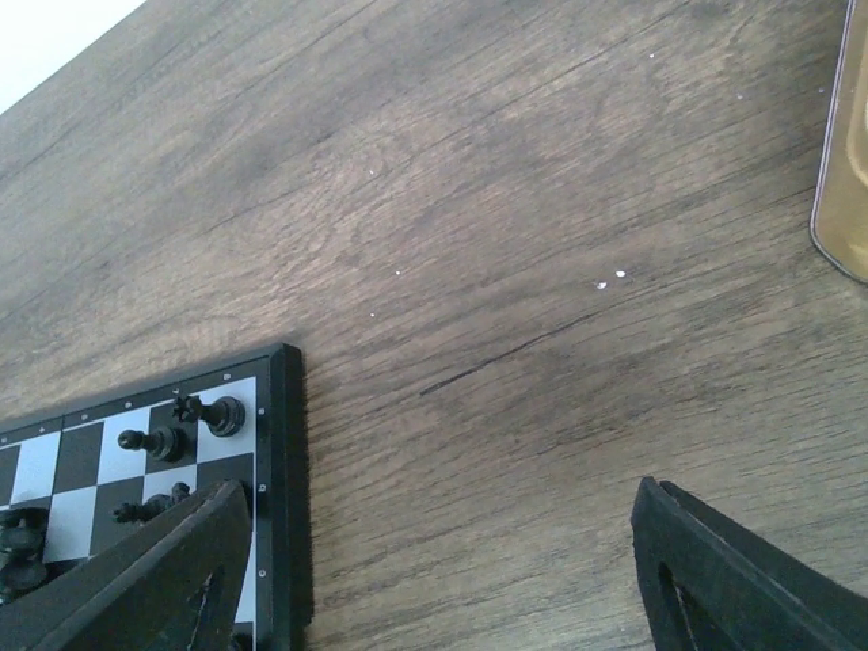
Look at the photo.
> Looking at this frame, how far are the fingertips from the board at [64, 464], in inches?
10.1
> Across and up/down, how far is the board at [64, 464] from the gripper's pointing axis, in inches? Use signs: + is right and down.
(-7.5, 4.1)
